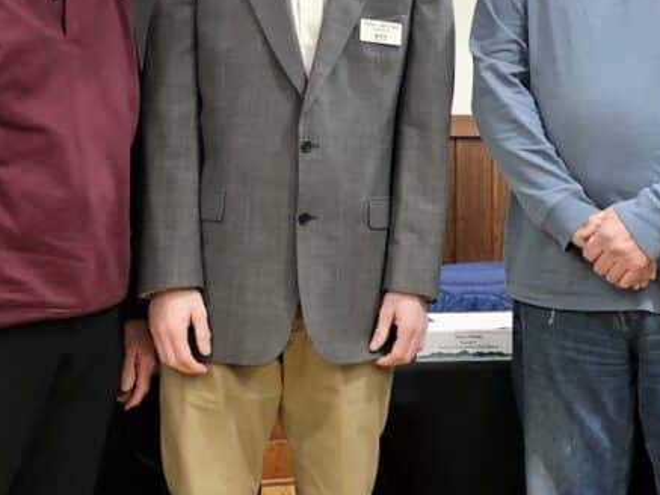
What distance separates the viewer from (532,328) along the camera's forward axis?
1.90 meters

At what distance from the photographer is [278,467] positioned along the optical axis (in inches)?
160

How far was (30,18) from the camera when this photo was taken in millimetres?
1695

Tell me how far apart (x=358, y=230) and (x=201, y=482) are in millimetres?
485

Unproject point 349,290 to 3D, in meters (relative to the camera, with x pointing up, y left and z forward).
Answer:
(-0.07, -0.03, 1.85)

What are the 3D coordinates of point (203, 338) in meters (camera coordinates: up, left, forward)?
(-0.15, 0.20, 1.83)

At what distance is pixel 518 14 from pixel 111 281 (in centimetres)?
83

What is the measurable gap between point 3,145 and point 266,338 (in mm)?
516

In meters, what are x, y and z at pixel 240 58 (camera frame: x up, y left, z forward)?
(0.32, 0.15, 1.83)

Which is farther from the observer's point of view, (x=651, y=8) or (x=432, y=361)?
(x=432, y=361)

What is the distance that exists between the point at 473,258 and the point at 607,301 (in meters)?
2.71

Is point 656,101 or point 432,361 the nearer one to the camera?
point 656,101

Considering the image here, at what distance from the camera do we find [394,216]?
1.88 metres

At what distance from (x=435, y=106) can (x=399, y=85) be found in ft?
0.24

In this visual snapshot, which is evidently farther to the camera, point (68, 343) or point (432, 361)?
point (432, 361)

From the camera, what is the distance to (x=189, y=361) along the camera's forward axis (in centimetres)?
182

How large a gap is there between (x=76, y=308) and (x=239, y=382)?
319 mm

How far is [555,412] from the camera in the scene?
1877 mm

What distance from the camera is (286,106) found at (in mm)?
1826

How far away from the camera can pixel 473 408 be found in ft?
6.88

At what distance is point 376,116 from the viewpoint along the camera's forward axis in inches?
72.8
